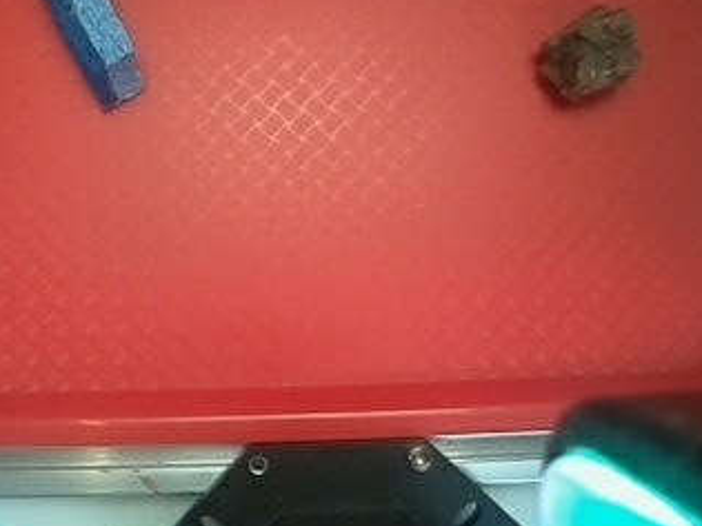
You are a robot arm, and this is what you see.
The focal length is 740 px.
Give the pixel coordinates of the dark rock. x=589, y=54
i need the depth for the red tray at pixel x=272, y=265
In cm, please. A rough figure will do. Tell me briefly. 30 cm.
